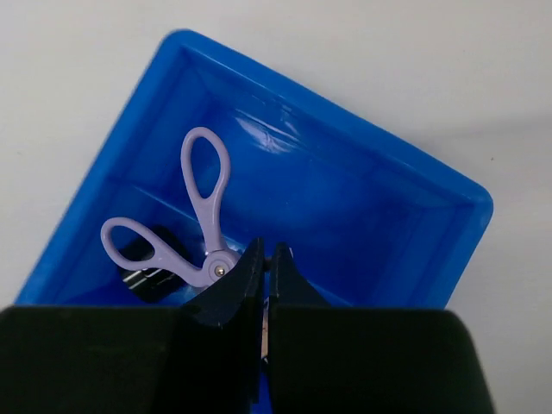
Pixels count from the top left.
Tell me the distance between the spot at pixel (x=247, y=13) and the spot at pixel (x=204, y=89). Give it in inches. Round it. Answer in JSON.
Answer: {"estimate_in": 3}
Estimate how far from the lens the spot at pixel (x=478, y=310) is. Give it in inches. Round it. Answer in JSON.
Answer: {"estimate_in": 10}
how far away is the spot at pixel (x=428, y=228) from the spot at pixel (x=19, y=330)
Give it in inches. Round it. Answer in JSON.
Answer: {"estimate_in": 9}
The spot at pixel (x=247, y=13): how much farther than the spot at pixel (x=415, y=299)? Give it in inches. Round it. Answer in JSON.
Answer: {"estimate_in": 3}
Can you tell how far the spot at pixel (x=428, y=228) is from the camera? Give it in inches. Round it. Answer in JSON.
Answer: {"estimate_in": 9}
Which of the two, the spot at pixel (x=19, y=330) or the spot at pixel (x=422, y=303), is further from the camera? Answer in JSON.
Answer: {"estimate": "spot at pixel (x=422, y=303)"}
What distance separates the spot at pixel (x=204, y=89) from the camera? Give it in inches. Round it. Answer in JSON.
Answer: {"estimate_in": 9}
